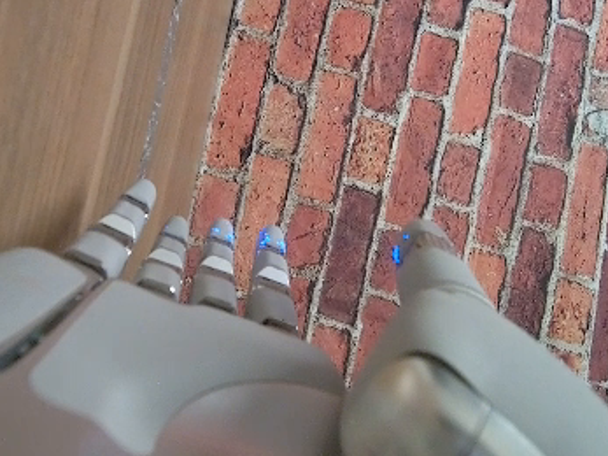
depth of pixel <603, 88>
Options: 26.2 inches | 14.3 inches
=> 26.2 inches
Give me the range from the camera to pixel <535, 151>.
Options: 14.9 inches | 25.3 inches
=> 25.3 inches
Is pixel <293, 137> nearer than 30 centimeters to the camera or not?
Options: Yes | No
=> No
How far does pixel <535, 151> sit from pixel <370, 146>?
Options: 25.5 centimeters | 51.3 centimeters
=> 25.5 centimeters
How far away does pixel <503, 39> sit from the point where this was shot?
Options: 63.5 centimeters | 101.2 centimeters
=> 63.5 centimeters
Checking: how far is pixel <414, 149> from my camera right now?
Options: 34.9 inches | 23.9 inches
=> 23.9 inches
